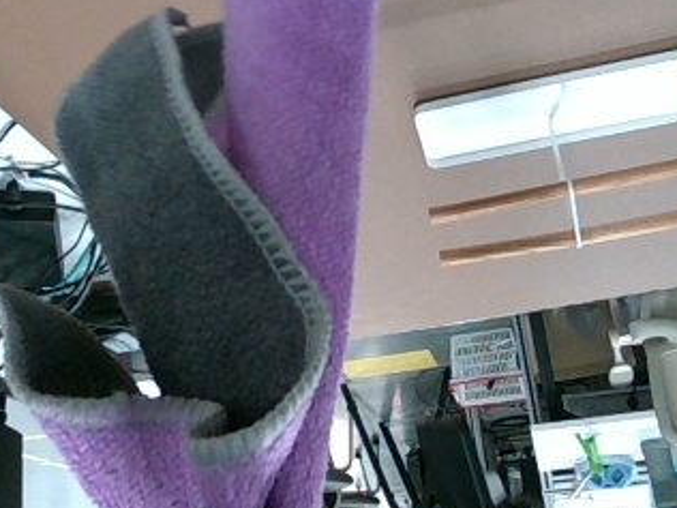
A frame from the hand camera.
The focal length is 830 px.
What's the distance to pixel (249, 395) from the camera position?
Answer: Approx. 0.158 m
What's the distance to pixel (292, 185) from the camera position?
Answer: Approx. 0.166 m
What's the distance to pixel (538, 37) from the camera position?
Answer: Approx. 0.660 m
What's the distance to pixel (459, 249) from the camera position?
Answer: Approx. 1.000 m
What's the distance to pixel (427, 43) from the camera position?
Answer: Approx. 0.654 m
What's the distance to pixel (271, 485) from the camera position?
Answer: Approx. 0.153 m
